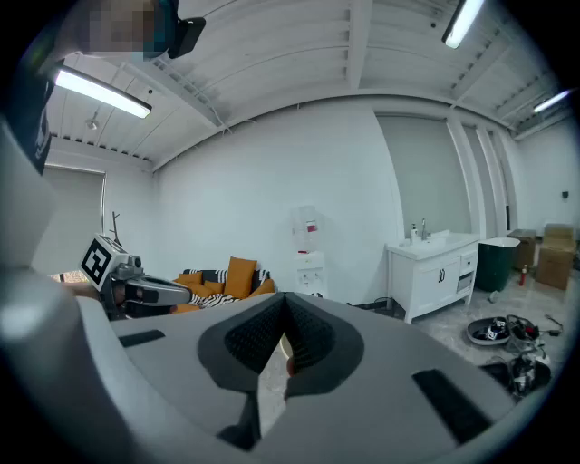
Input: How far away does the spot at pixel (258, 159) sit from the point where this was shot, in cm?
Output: Close to 160.6 cm.
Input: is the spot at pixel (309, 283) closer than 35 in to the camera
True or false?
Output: false
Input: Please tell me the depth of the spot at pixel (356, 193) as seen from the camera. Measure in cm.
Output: Roughly 138.6 cm from the viewpoint.
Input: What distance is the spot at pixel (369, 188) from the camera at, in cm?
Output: Around 135.1 cm.
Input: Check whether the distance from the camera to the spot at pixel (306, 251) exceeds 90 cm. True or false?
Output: true
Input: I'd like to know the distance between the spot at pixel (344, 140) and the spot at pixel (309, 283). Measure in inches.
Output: Best guess: 64.8 in.
